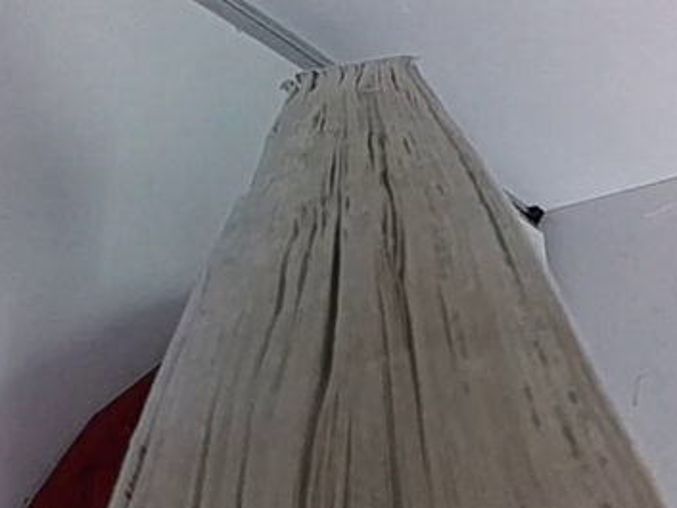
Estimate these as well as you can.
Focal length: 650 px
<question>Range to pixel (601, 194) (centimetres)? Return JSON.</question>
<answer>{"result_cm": 95.2}</answer>
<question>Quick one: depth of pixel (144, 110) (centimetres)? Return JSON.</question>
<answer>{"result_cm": 42.4}</answer>
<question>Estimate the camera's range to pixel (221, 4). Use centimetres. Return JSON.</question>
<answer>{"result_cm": 51.7}</answer>
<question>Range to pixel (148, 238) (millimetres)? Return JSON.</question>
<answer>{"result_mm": 404}</answer>
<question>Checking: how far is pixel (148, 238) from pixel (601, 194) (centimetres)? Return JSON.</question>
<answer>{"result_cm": 76.5}</answer>
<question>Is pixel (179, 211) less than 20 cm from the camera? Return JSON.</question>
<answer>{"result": false}</answer>
